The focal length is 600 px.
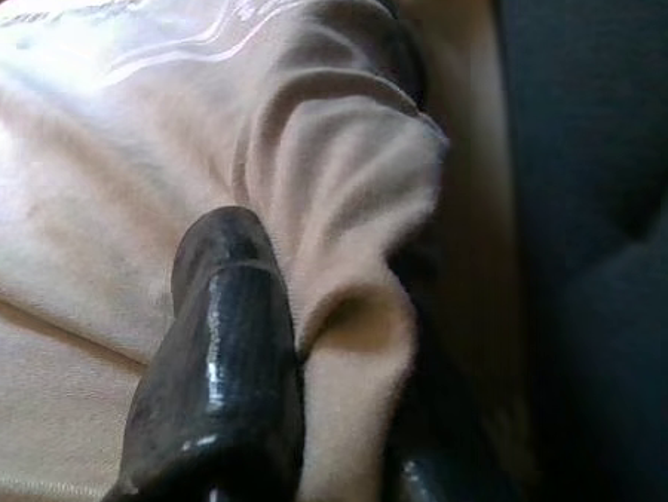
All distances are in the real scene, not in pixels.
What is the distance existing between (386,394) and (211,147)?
0.079 meters

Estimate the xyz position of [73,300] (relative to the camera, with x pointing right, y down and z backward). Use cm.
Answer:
(-4.9, 0.9, -10.7)

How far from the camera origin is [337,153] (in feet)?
0.323

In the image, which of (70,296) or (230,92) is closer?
(70,296)

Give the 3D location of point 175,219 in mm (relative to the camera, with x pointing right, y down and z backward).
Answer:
(-31, -6, -113)

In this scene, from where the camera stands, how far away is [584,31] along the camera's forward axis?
21.1 cm

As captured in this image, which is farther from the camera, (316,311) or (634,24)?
(634,24)

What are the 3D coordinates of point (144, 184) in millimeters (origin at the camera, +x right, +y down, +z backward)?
(-39, -14, -121)

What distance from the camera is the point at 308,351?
6.6 cm

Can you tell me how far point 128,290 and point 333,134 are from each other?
0.153 feet

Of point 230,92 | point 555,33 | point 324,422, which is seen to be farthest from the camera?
point 555,33

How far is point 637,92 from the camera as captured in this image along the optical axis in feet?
0.563

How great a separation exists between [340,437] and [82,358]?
64 mm

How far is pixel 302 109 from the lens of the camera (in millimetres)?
112

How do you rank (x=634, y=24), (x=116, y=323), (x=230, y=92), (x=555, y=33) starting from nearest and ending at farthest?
(x=116, y=323), (x=230, y=92), (x=634, y=24), (x=555, y=33)

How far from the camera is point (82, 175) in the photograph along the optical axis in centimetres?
12.9

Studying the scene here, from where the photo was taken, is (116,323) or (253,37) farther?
(253,37)

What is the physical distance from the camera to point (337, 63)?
13.7cm

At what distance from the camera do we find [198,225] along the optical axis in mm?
92

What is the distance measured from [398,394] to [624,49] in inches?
6.27

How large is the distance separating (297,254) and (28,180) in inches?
3.35

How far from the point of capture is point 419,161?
3.72 inches

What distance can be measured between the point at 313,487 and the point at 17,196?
0.351 ft
